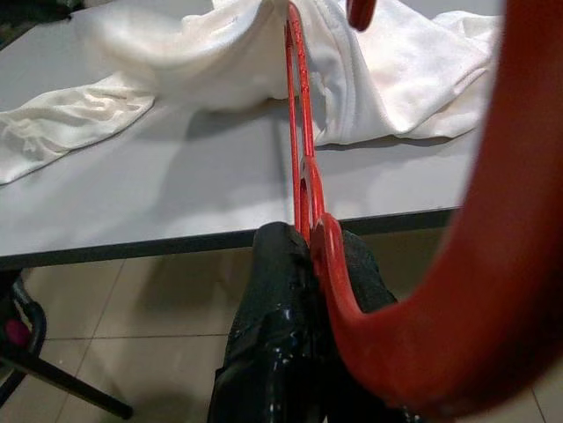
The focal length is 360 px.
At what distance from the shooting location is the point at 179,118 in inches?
12.55

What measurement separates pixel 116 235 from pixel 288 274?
20.6cm

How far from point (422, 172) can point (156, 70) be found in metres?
0.190

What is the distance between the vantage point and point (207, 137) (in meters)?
0.286

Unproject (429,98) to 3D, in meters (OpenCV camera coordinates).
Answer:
(0.090, -0.067, 0.214)

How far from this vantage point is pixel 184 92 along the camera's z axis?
0.267 m

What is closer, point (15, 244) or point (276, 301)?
point (276, 301)

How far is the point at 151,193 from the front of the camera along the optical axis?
0.838ft

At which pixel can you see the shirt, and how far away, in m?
(193, 63), 0.234 m

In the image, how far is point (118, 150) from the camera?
308mm

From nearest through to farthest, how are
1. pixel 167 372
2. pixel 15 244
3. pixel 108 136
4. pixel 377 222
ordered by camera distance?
1. pixel 377 222
2. pixel 15 244
3. pixel 108 136
4. pixel 167 372

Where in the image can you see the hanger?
(303, 168)

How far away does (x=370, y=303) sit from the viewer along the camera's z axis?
2.65 inches

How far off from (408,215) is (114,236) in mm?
188

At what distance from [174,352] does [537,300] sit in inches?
40.27

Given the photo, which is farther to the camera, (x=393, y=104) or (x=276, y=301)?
(x=393, y=104)

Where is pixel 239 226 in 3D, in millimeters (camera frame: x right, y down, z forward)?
(-25, 10, 215)

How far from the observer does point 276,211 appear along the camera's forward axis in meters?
0.215

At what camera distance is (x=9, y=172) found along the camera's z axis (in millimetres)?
322
